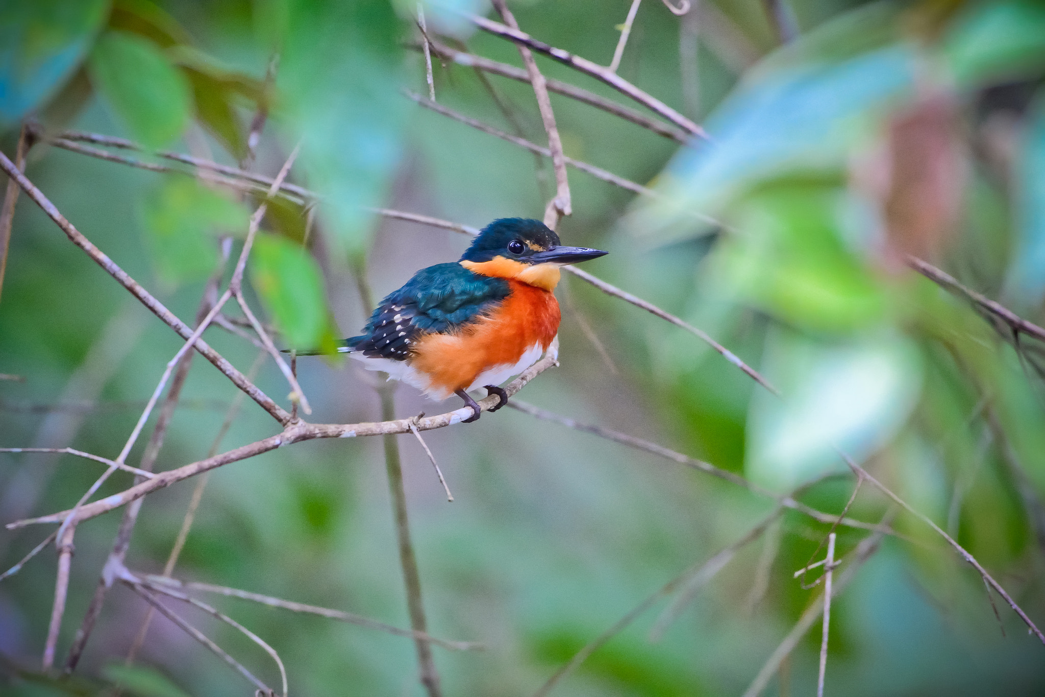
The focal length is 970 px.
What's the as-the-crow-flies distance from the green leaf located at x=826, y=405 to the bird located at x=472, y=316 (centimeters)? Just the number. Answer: 18.2
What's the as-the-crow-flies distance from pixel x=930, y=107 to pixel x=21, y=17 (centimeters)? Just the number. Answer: 26.2
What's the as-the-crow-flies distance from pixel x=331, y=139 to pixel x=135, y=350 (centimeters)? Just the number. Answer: 31.4
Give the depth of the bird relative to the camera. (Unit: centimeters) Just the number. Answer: 42.6
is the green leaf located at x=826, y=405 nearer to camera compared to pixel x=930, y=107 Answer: No
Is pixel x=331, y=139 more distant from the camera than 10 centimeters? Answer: Yes
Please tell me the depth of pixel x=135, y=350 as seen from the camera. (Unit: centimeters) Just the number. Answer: 53.2
